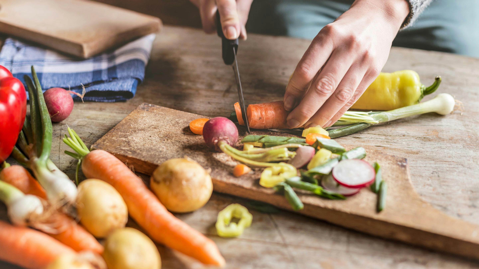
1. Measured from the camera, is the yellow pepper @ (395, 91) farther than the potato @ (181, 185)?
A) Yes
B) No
A)
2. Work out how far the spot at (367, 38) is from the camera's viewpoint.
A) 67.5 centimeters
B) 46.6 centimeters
B)
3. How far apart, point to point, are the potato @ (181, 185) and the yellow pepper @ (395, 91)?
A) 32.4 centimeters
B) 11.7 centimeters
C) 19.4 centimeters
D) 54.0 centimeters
A)
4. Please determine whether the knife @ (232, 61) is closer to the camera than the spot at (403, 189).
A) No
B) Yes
A)
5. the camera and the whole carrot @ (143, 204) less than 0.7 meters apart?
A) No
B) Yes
B)
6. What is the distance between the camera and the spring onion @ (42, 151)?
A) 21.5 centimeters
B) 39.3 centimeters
B)
